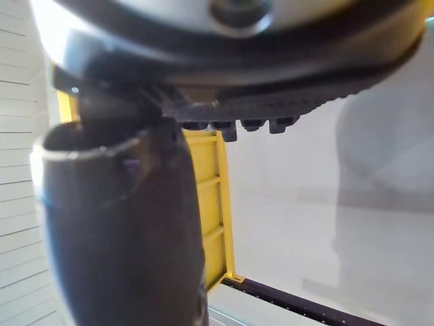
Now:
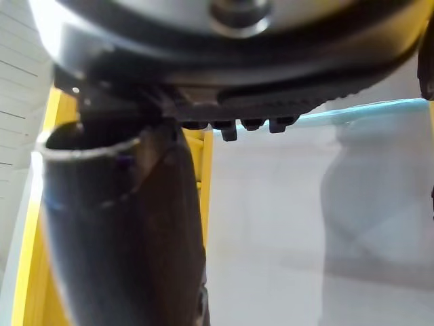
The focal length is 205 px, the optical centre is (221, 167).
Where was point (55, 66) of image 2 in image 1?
on the gripper
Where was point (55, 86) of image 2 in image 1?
on the gripper
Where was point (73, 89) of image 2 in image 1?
on the gripper
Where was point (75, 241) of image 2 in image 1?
on the gripper
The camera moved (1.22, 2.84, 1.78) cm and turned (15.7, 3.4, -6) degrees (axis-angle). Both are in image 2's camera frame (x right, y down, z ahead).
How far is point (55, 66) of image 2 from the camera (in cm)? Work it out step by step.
Match in image 1: it moves with the camera, so can't triangulate
Estimated depth ~ 5.0 cm
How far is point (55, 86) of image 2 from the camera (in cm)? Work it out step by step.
Match in image 1: it moves with the camera, so can't triangulate
Estimated depth ~ 5.3 cm
